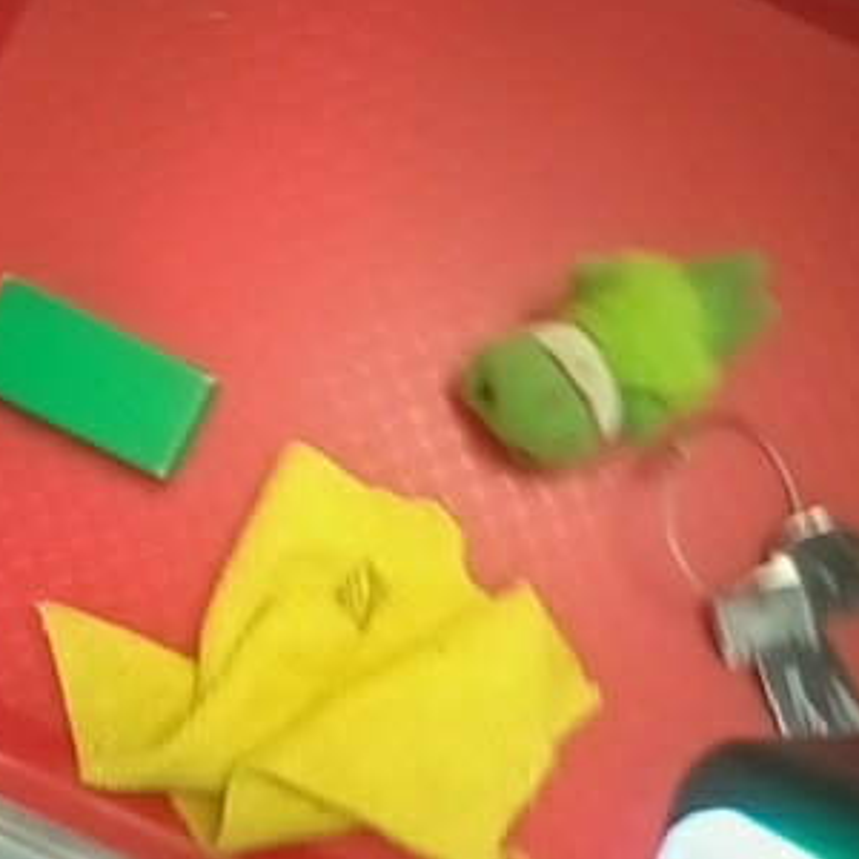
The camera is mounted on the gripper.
Question: If the green block located at 41,353 were pushed sideways toward the image's nearest edge, would it go left or right?
Answer: left

Question: In a list sorted by increasing x-coordinate, would an object exactly at the image centre come after or before the green block located at 41,353?
Answer: after

